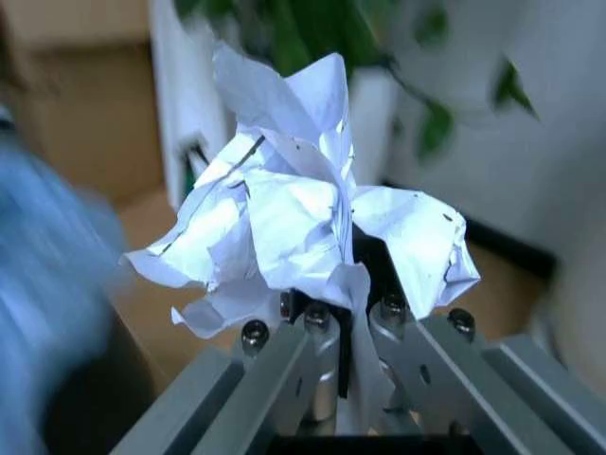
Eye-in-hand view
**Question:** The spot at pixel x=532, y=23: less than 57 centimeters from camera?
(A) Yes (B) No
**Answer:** (B)

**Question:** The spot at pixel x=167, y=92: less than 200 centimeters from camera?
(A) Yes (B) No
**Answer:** (A)

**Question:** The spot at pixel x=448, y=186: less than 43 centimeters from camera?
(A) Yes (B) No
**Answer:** (B)

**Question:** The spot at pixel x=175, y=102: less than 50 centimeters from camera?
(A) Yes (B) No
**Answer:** (B)

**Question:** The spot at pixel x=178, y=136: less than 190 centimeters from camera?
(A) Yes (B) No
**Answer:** (A)

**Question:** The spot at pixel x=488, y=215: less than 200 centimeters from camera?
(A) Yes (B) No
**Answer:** (A)

